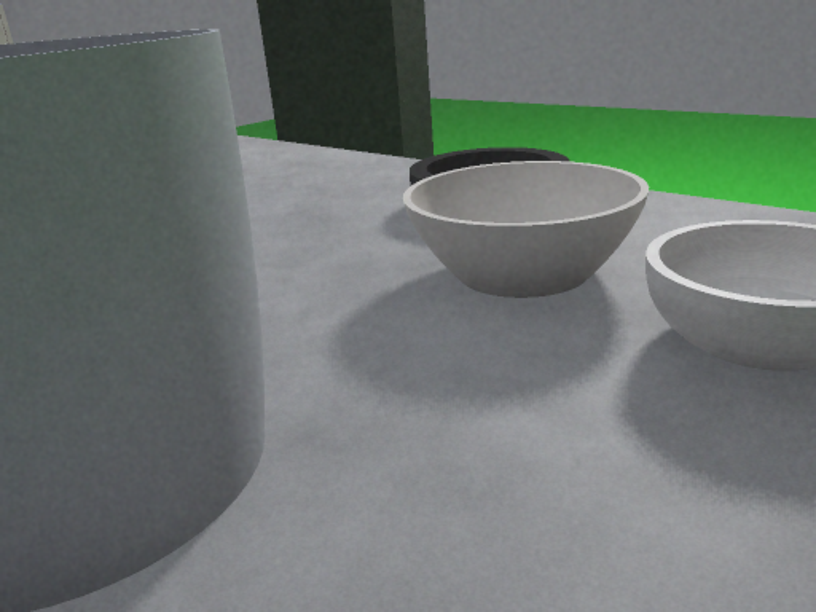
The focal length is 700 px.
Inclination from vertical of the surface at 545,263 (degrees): 31
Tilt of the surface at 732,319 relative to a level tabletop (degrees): 83
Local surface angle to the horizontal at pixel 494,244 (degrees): 68
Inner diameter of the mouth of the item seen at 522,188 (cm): 10.0
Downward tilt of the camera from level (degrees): 24
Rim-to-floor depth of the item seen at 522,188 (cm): 3.7
